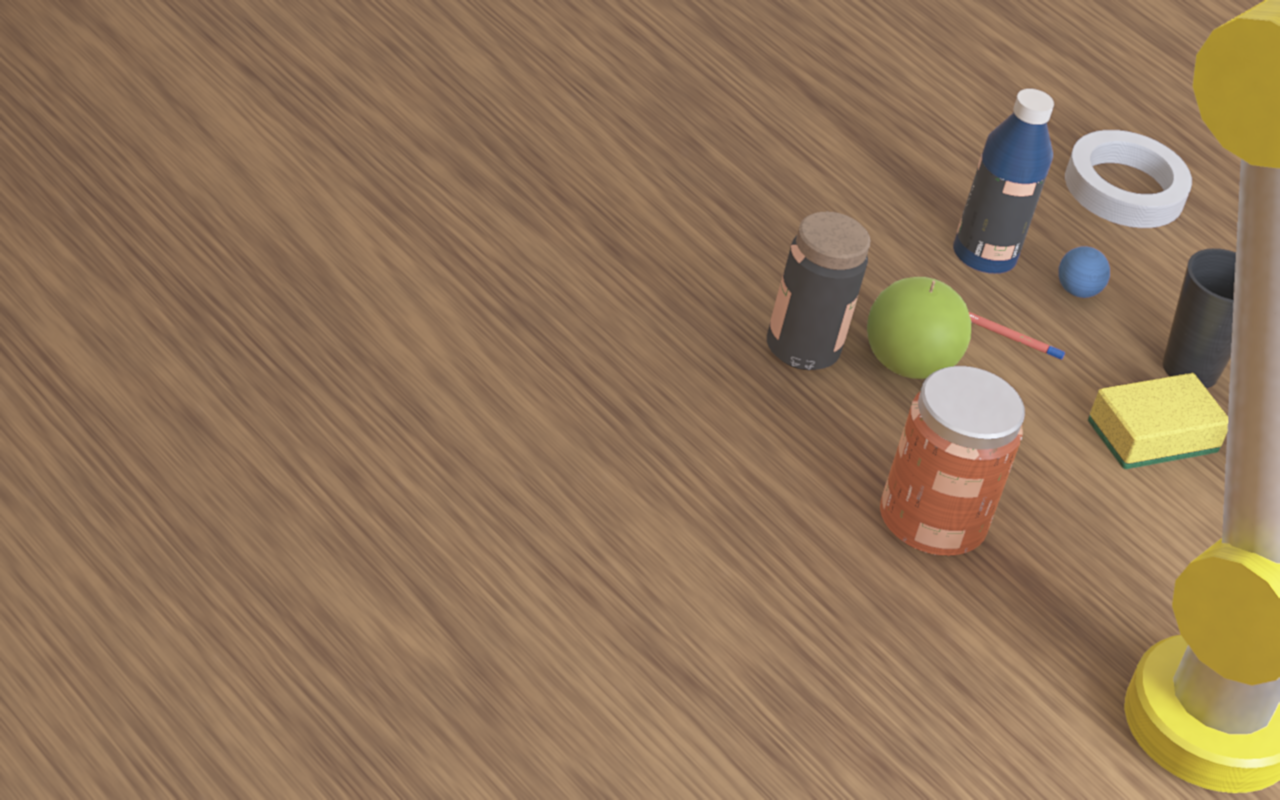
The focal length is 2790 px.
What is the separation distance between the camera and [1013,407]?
202.2cm

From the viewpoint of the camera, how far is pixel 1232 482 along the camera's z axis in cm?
184.2

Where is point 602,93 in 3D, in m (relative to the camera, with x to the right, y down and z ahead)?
(-0.033, -0.267, 2.436)

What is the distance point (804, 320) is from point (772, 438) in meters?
0.099

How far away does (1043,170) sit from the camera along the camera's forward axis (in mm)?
2279

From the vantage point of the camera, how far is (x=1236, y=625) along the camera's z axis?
1863 mm

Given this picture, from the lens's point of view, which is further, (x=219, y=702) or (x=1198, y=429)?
(x=1198, y=429)

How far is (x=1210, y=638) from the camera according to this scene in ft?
6.181

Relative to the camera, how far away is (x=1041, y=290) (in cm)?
233.7

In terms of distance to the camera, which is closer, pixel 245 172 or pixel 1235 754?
pixel 1235 754

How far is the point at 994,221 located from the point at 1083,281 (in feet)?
0.293

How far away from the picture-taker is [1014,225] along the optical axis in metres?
2.310

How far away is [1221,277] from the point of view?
2.264 metres

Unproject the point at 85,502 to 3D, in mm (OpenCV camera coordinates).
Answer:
(-390, 72, 1961)

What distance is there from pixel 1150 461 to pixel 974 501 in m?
0.223

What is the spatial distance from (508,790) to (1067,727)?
1.346 ft

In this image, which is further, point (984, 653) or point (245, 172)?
point (245, 172)
